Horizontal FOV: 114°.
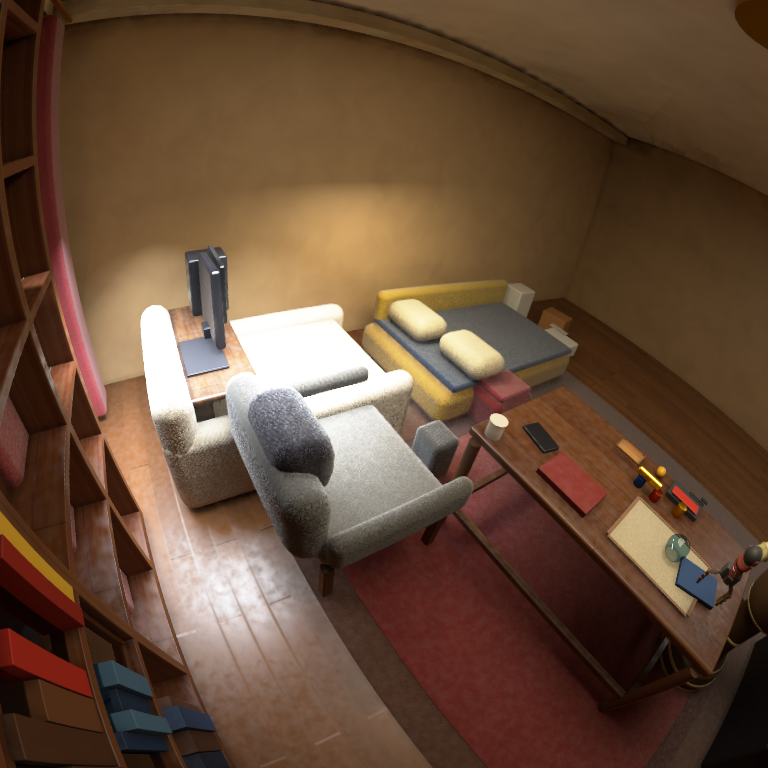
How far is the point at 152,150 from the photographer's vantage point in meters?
1.964

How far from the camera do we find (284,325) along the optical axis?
284.2cm

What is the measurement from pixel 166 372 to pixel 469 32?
3.164 m

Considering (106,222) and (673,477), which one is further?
(673,477)

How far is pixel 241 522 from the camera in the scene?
2.073m

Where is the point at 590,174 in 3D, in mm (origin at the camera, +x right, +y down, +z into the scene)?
(3039, -3083, 4558)

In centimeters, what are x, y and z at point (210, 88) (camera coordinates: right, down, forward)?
(-118.0, -200.9, 190.7)

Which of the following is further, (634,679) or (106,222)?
(106,222)

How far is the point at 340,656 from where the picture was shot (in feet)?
5.110

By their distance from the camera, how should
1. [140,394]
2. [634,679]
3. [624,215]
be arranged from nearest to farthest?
[634,679], [140,394], [624,215]

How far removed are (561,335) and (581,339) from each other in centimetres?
72.0

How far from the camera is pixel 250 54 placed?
73.98 inches

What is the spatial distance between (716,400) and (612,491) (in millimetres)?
4423

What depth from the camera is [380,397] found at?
2358mm

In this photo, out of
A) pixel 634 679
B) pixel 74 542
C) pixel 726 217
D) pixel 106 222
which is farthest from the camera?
pixel 726 217

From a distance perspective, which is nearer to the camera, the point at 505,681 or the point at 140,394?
the point at 505,681

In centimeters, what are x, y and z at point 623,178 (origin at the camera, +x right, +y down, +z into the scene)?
(362.9, -311.4, 450.8)

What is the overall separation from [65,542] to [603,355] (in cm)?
545.6

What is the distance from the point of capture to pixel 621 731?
3.920 feet

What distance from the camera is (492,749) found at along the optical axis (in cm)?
119.6

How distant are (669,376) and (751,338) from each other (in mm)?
1403

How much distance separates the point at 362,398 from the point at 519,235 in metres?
3.541

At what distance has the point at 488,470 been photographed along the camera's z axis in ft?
8.843
